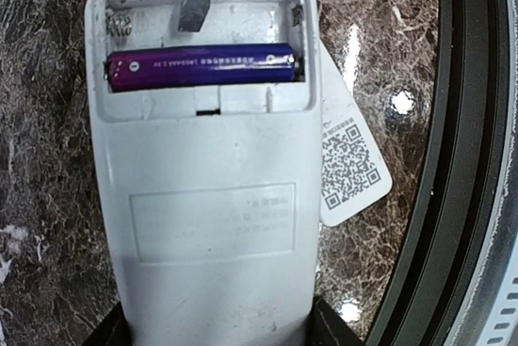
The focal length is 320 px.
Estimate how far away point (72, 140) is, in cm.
14.6
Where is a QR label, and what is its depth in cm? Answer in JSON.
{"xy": [350, 172], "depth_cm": 11.8}
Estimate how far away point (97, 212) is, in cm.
14.5
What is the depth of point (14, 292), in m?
0.15
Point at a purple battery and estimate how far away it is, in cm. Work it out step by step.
Position in the image: (229, 63)
Opposite edges: (106, 72), (294, 60)
Apparent size = sqrt((294 - 106)^2 + (72 - 60)^2) = 188 px
Actual size ≈ 4.4 cm
Depth = focal length * actual size / apparent size = 320 * 4.4 / 188 = 7.5 cm
